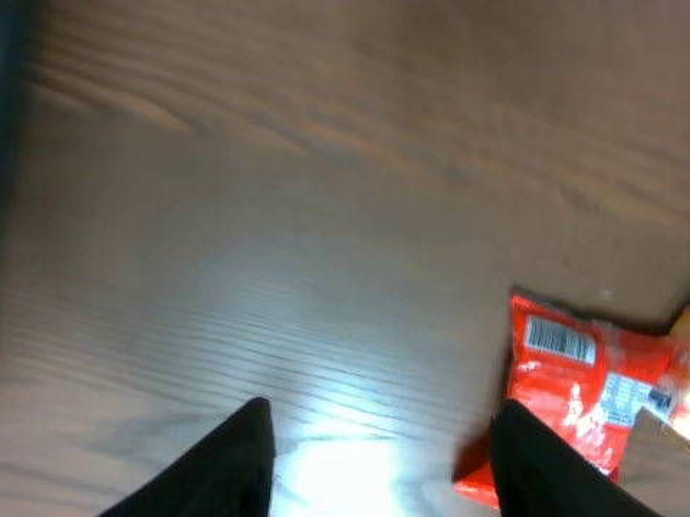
Prompt: Which way is the red pouch from the fingertips, left or right, and how far? Measure in millimetres. Roughly is fine. Use signs: + is right.
Response: 129

Prompt: Robot, how far forward along the approach axis is the red pouch from your fingertips? Measure in millimetres. Roughly is fine.
Response: 157

